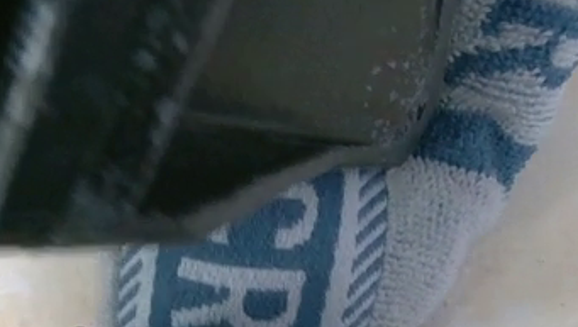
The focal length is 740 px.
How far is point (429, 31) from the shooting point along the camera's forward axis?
95mm

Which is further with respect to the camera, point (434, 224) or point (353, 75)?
point (434, 224)

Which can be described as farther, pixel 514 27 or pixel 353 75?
pixel 514 27

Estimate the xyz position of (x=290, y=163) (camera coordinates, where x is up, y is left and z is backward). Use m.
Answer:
(0.000, 0.000, -0.079)

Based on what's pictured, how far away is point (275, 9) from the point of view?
67mm

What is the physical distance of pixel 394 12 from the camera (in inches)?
3.34

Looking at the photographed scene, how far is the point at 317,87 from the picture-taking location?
0.080 metres

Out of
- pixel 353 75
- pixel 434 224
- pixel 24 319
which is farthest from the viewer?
pixel 24 319

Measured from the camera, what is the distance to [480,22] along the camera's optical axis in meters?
0.116

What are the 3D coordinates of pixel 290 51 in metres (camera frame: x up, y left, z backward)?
(0.011, 0.000, -0.073)

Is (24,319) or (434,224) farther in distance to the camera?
(24,319)

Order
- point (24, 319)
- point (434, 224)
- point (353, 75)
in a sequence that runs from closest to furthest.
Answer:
point (353, 75)
point (434, 224)
point (24, 319)

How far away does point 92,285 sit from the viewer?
15.3 cm

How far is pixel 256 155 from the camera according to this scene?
0.074m

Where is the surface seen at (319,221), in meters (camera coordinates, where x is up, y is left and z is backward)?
(-0.008, -0.004, -0.104)

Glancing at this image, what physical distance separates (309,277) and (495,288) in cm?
6.2

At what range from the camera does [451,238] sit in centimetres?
11.9

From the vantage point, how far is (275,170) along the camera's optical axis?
0.249ft

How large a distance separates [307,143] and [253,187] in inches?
0.61

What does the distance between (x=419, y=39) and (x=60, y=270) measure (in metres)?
0.095

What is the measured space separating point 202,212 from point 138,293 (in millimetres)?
48
